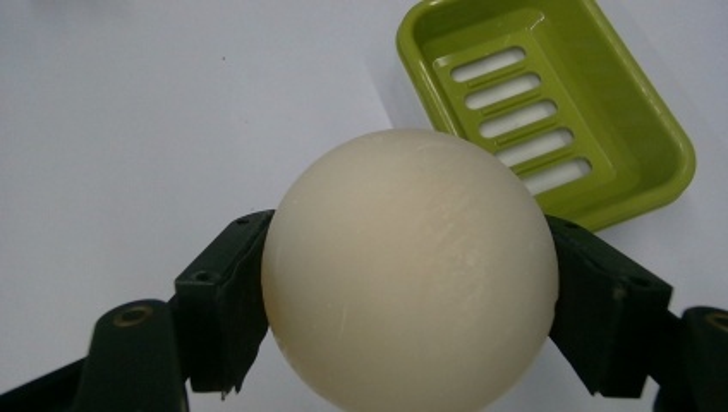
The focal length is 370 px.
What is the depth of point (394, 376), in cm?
6.7
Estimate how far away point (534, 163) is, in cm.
18.3
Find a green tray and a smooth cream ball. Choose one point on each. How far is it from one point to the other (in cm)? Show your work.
Green tray: at (529, 79), depth ≈ 19.7 cm
Smooth cream ball: at (411, 273), depth ≈ 6.7 cm
Difference in the image plane ≈ 11.2 cm
Depth difference = 19.7 - 6.7 = 13.0 cm
Straight-line distance = √(difference in the image plane² + depth difference²) = √(11.2² + 13.0²) = 17.2 cm
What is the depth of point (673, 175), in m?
0.152
